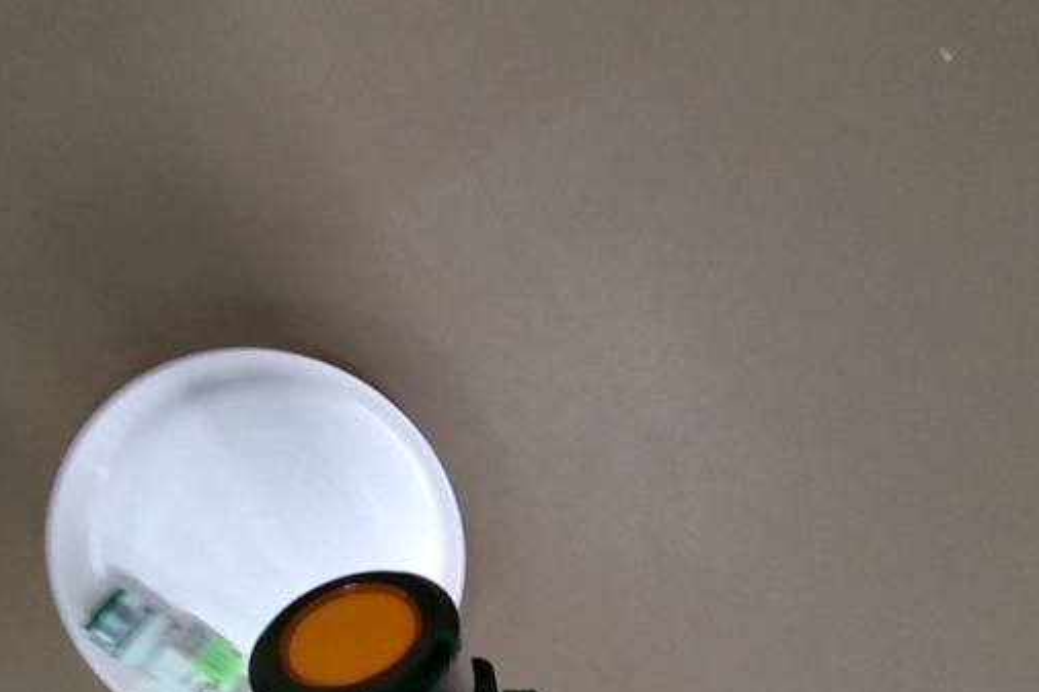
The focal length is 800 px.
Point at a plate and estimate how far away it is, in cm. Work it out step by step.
Position in the image: (241, 477)
Edges: (74, 644), (403, 416)
Size in pixels = √((403 − 74)² + (644 − 416)²) = 400 px
Physical size ≈ 17.8 cm
Distance = focal length × physical size ÷ size in pixels = 800 × 17.8 ÷ 400 = 35.6 cm
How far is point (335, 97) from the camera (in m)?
0.340
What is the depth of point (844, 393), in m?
0.362
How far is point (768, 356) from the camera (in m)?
0.359
